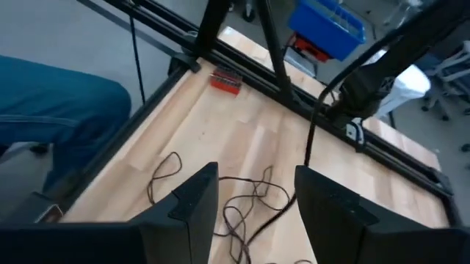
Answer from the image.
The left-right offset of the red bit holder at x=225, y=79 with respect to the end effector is 34 millimeters to the left.
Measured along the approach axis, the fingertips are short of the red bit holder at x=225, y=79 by 424 millimeters.
